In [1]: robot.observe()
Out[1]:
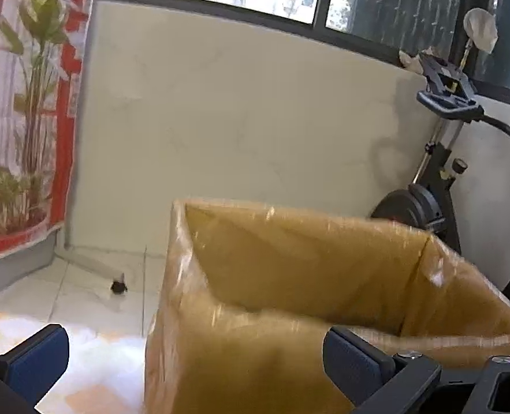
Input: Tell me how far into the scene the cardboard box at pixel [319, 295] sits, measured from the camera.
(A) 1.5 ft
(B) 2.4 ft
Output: (A) 1.5 ft
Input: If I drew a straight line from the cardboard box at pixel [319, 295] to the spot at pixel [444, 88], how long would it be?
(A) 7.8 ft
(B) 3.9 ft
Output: (B) 3.9 ft
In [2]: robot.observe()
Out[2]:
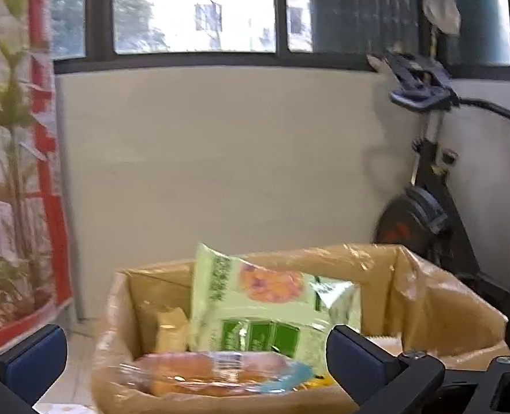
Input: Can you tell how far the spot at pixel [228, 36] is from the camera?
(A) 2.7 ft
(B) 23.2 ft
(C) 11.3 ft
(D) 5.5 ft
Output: (D) 5.5 ft
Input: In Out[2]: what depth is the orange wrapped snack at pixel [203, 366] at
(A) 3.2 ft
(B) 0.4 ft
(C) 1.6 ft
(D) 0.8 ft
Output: (D) 0.8 ft
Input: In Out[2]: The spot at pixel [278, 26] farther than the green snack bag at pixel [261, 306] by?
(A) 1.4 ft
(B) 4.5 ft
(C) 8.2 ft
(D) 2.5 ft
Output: (B) 4.5 ft
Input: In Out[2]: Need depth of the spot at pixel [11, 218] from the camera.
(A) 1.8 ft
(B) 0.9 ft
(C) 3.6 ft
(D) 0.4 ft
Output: (C) 3.6 ft
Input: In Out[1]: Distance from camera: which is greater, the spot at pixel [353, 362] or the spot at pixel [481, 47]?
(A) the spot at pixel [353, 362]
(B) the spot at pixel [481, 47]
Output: (B) the spot at pixel [481, 47]
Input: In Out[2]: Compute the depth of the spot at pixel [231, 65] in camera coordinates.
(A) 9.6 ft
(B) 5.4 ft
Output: (B) 5.4 ft
